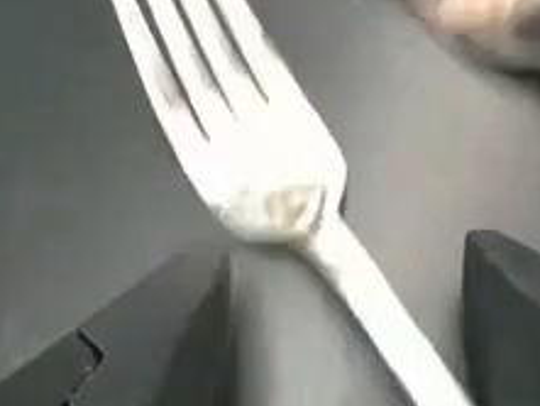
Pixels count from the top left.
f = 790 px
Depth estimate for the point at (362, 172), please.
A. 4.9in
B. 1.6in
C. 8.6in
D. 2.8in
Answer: A
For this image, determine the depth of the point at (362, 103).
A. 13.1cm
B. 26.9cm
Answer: A
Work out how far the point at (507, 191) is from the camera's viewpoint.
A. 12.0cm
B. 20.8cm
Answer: A
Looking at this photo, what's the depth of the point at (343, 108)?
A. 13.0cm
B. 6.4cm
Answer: A
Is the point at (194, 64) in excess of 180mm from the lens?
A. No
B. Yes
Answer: A
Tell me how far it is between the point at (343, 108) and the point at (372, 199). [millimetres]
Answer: 18mm
